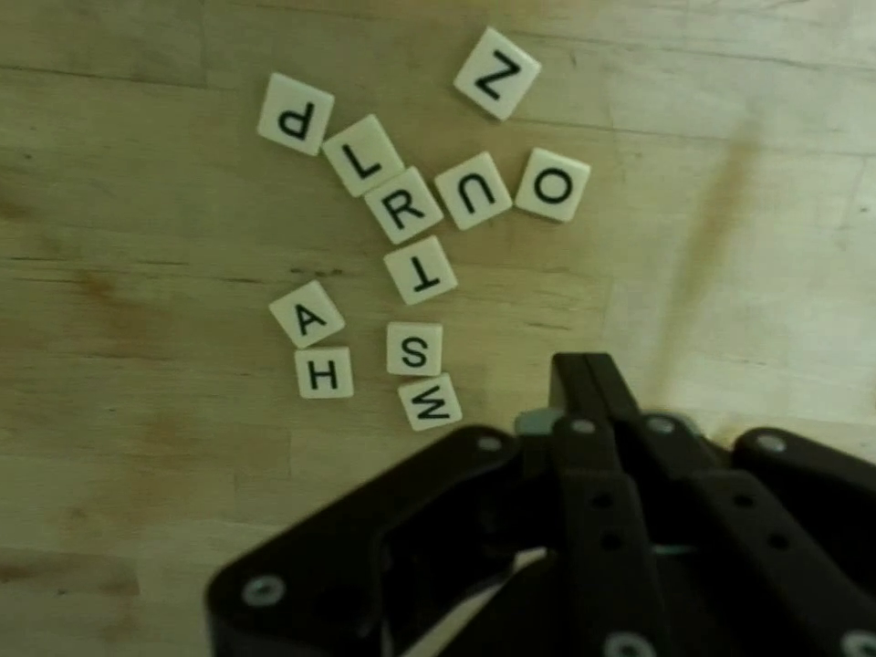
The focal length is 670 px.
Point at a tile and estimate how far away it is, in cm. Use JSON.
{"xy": [499, 71], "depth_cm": 19.1}
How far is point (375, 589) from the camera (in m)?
0.09
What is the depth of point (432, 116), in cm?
20.1
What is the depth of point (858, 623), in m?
0.07
